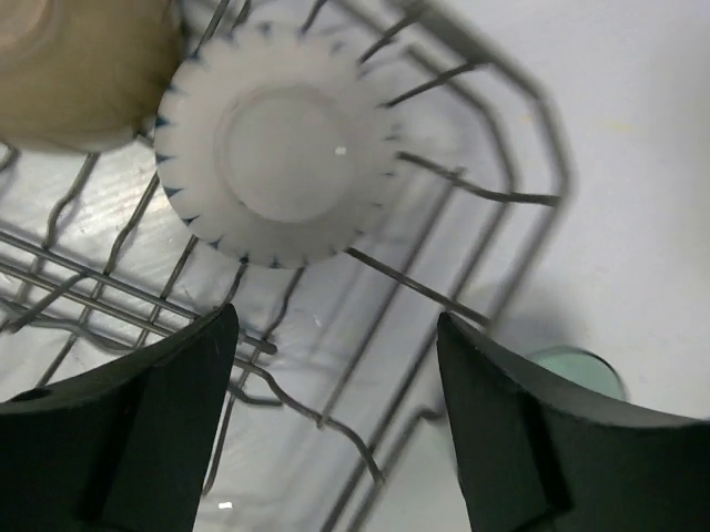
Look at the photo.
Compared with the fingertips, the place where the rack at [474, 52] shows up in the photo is higher.
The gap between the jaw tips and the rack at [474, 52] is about 11.0 cm.
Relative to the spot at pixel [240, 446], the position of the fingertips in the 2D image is higher.
